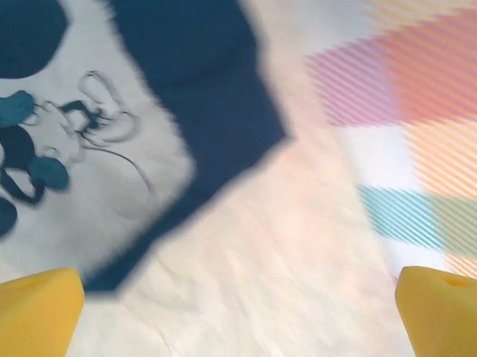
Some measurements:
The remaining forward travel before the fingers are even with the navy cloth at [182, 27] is 0.181 m.
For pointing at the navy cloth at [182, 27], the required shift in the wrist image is up.
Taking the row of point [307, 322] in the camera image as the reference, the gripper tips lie above it.
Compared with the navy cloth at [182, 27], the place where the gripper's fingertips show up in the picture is lower.
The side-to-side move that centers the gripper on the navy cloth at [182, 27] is 0.039 m to the left.
